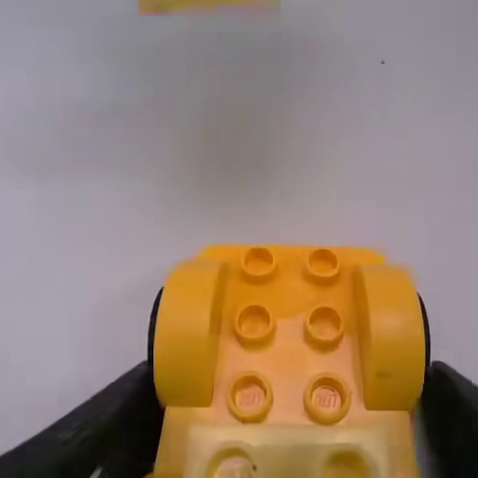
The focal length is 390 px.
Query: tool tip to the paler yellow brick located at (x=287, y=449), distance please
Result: 2.4 centimeters
